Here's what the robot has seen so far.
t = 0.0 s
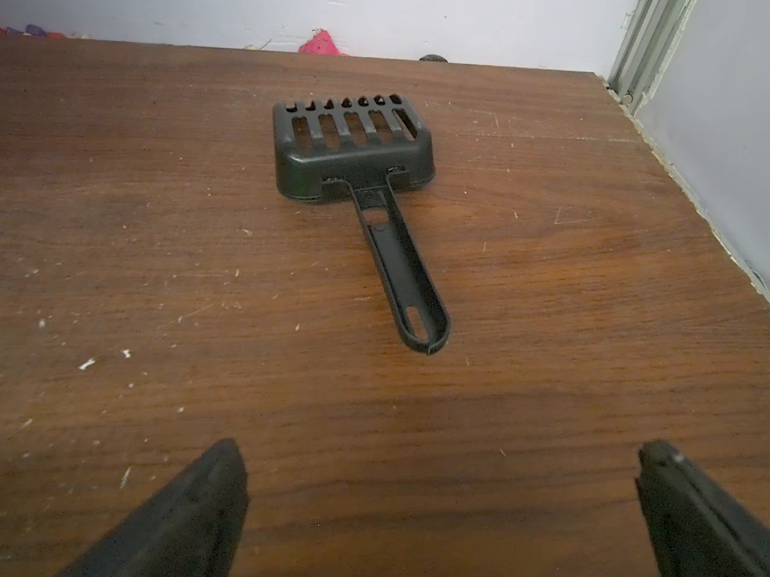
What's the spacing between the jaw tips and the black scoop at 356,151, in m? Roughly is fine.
0.19
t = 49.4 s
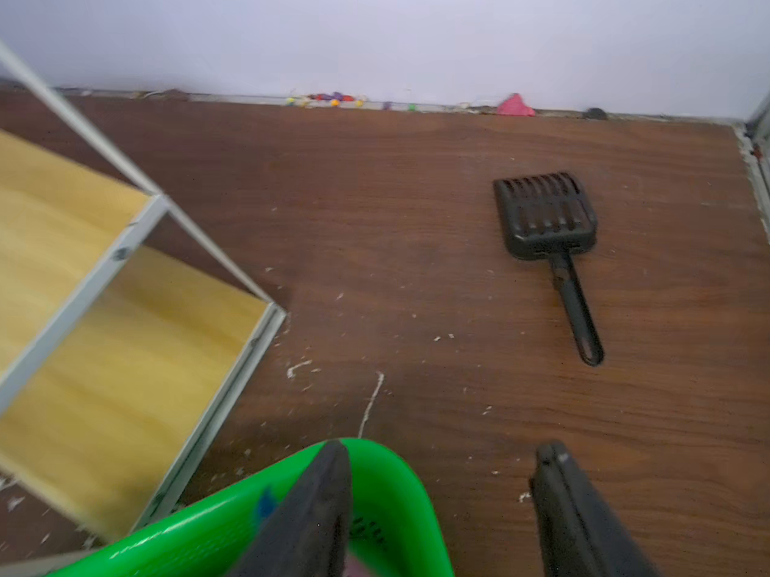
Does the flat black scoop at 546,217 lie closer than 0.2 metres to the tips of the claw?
no
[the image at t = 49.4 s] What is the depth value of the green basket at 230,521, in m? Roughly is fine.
0.28
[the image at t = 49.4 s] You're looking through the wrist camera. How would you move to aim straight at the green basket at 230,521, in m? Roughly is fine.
left by 0.14 and down by 0.20
